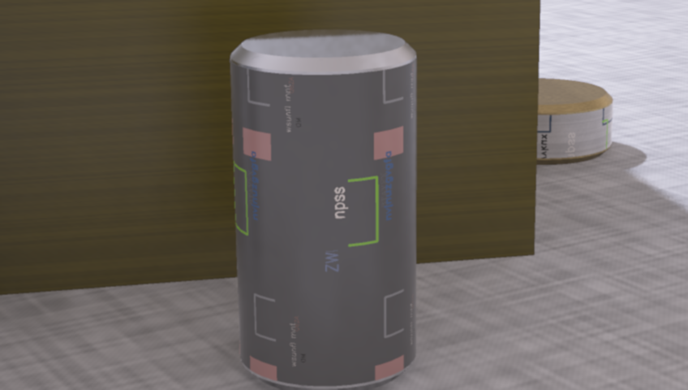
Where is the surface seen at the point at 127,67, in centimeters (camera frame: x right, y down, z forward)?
(-9.1, -5.4, 61.2)

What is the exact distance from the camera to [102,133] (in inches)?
24.29

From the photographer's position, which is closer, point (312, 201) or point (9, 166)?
point (312, 201)

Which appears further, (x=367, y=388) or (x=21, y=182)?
(x=21, y=182)

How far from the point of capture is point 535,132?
65.5 cm

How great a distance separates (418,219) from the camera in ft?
2.150

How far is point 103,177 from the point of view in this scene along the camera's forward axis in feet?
2.041

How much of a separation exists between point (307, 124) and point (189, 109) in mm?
143

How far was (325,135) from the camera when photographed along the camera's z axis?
19.32 inches

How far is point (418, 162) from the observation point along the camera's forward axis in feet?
2.126

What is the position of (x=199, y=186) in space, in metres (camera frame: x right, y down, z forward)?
(-0.063, -0.004, 0.631)

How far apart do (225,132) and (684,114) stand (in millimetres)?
424

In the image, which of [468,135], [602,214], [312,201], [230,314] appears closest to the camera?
[312,201]

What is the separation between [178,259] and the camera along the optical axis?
2.094ft

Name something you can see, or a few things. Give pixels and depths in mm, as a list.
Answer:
- can [325, 207]: 498 mm

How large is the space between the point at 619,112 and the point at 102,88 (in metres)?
0.446

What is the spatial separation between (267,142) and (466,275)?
0.177m

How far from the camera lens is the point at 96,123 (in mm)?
615
